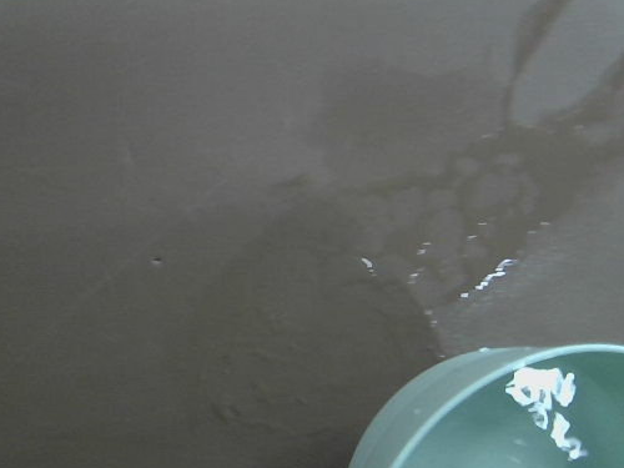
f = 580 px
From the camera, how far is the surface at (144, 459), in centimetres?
20.5 cm
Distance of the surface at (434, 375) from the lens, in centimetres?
17.8 cm
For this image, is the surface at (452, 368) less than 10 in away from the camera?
yes
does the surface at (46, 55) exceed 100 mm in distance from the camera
yes
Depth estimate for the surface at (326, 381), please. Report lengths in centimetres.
21.7 cm
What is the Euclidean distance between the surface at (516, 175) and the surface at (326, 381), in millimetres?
109 mm
